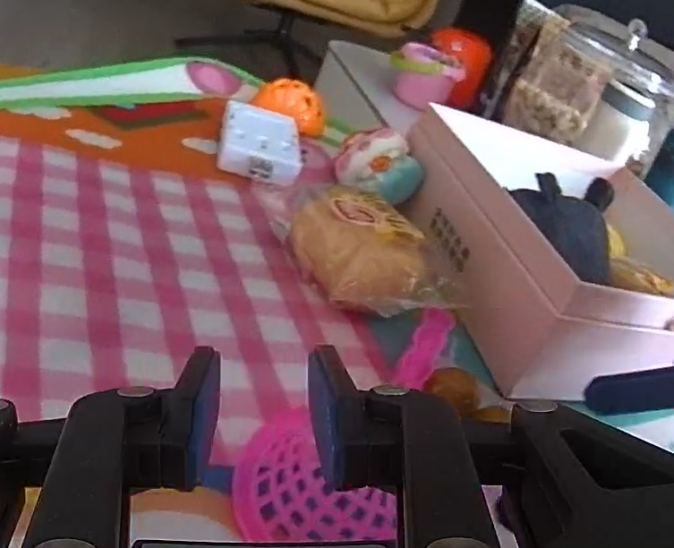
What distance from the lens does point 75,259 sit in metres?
0.263

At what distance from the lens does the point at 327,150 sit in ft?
1.569

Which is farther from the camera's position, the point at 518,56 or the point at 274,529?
the point at 518,56

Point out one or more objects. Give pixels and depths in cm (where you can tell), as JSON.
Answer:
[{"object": "white side table", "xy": [367, 74], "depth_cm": 117.4}, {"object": "orange pumpkin", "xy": [291, 101], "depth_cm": 46.7}, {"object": "strainer", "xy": [313, 491]}, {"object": "white adapter", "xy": [260, 146], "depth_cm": 39.7}, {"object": "box", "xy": [555, 271], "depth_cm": 29.1}]

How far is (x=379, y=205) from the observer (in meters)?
0.337

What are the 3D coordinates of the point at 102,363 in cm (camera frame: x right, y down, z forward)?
(-8.2, 3.3, 22.7)

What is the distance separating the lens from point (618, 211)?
0.500 m

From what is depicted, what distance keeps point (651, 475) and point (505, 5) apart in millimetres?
2527

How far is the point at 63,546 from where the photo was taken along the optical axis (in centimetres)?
6.2

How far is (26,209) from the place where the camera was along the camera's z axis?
27.3 cm

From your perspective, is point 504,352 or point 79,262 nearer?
point 79,262

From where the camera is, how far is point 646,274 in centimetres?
39.3

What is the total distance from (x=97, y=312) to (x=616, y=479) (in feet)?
0.682

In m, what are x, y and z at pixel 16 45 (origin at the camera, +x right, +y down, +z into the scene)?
(-0.944, -0.667, 1.737)

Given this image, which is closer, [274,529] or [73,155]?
[274,529]

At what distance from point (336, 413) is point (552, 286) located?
0.210 metres

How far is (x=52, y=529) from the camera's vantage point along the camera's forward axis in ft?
0.209

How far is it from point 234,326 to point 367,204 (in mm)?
98
